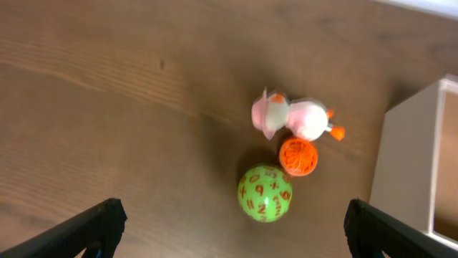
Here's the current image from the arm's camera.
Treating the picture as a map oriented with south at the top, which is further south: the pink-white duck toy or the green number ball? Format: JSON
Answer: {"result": "the pink-white duck toy"}
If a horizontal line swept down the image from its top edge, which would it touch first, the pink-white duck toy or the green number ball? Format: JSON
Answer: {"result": "the pink-white duck toy"}
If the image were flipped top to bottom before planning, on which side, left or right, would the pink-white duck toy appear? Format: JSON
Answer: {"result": "right"}
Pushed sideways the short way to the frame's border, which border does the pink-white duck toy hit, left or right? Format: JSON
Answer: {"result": "right"}
